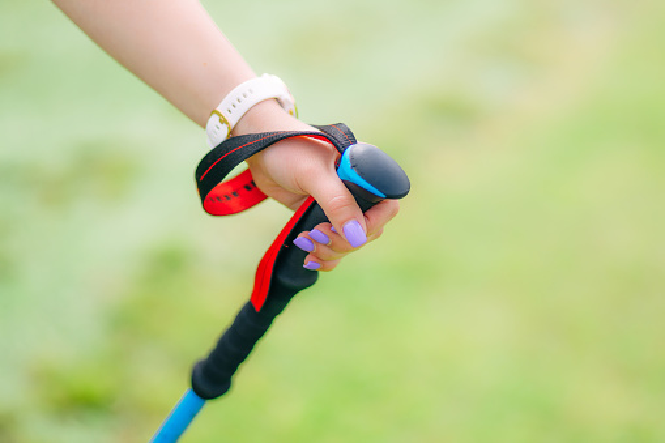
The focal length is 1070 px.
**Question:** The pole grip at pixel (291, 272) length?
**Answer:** 8.5 inches

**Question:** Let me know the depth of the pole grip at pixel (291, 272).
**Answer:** 29.7 inches

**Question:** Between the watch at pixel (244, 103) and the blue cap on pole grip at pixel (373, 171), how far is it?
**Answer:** 5.7 inches

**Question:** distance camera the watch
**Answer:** 30.7 inches

